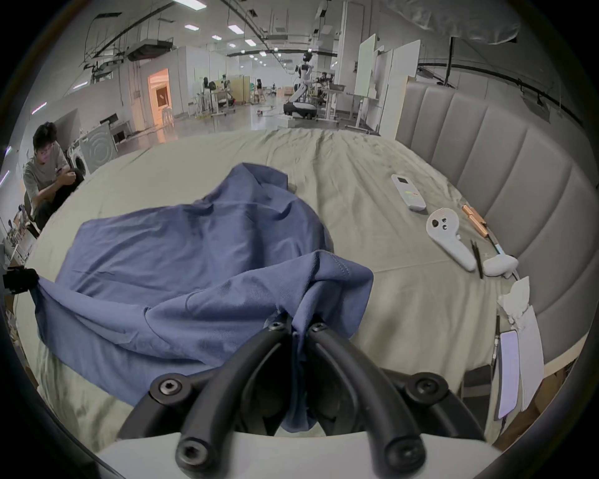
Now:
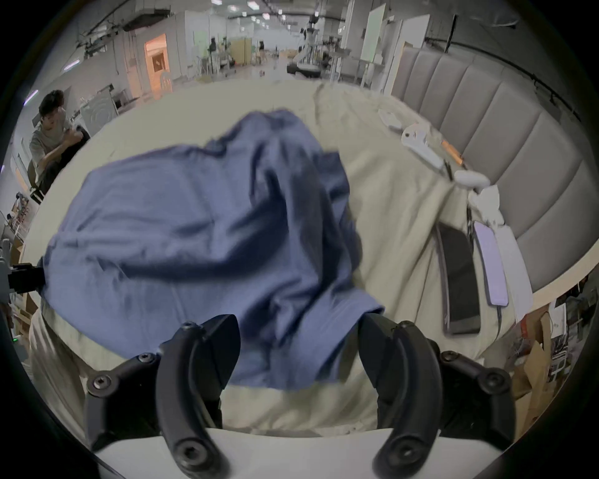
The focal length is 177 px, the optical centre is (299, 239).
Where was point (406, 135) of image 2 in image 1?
[433, 223]
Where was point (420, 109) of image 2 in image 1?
[432, 158]
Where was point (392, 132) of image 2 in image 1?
[412, 213]
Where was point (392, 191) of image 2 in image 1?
[420, 349]
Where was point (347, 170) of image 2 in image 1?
[365, 332]
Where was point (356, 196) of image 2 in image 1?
hidden
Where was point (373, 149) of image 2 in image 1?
[398, 267]
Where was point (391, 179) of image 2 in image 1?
[420, 326]
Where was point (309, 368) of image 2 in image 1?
out of view
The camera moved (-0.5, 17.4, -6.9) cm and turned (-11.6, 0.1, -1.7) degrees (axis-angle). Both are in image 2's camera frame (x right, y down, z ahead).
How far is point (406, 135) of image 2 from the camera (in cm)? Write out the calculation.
In image 1: (433, 223)
Lens distortion: too large to triangulate
Depth by eye ≈ 32.8 cm
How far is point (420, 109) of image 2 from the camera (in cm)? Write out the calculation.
In image 1: (432, 158)
Lens distortion: too large to triangulate
Depth by eye ≈ 50.5 cm
